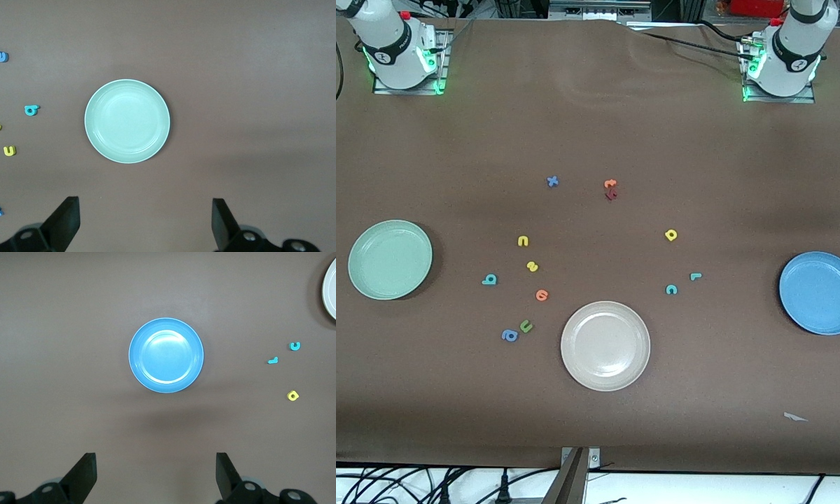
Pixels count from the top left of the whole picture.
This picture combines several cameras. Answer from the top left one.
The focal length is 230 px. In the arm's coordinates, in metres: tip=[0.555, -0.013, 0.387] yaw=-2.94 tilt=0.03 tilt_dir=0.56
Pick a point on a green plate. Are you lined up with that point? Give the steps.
Green plate: pixel (127, 121)
Where the gripper would land: (160, 126)
Error right in the picture ~ -0.081 m
Error up in the picture ~ 0.012 m
Picture right, in the arm's axes = (cos(yaw), sin(yaw)) = (cos(-2.94), sin(-2.94)) = (-0.980, -0.200)
Picture up, in the arm's axes = (-sin(yaw), cos(yaw)) = (0.200, -0.980)
Move = error right * picture right + error up * picture up = -0.081 * (-0.980, -0.200) + 0.012 * (0.200, -0.980) = (0.082, 0.004) m
Goal = tip + move = (0.555, -0.013) + (0.082, 0.004) = (0.637, -0.009) m
Distance to move = sqrt(0.082**2 + 0.004**2) = 0.082 m
Lined up (within 0.02 m)? 0.082 >= 0.02, so no
